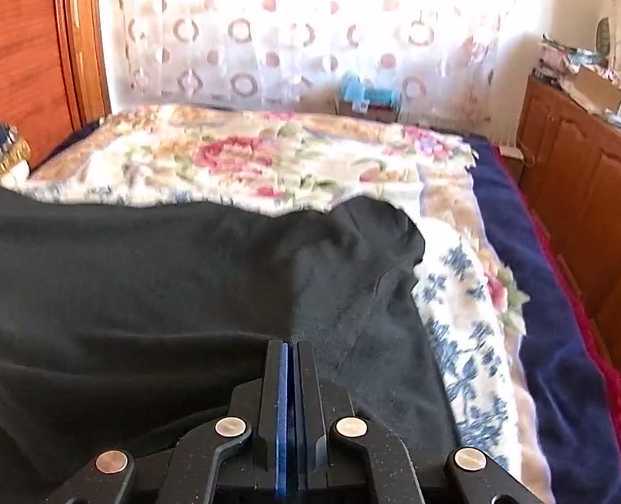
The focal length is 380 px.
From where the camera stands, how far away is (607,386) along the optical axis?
1.611 ft

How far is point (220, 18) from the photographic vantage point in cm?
164.5

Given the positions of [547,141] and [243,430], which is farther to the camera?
[547,141]

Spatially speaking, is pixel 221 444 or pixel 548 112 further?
pixel 548 112

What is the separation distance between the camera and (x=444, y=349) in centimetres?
26.1

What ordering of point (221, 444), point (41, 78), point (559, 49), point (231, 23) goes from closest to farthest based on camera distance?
point (221, 444) → point (41, 78) → point (559, 49) → point (231, 23)

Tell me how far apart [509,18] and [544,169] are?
74.6cm

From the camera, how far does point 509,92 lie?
1.640 m

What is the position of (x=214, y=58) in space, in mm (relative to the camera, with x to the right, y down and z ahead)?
(-482, -1000, 1776)

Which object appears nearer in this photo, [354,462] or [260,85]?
[354,462]

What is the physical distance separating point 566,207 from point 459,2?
40.51 inches

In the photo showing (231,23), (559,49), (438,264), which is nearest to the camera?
(438,264)

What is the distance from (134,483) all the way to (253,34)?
1.987 meters

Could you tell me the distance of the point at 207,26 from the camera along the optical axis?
167.3 cm

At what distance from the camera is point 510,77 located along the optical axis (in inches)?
62.86

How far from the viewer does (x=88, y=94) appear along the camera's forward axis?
1.204 meters

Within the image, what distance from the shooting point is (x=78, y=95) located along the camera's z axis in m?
1.120

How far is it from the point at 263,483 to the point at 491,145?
1487mm

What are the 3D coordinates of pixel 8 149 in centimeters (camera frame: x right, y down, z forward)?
(-38.1, -13.3, 36.9)

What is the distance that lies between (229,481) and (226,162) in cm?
106.4

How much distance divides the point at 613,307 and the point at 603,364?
24.05 inches

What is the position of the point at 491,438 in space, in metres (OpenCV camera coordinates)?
(0.117, 0.118, 0.207)

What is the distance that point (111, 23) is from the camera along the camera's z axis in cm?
165.5
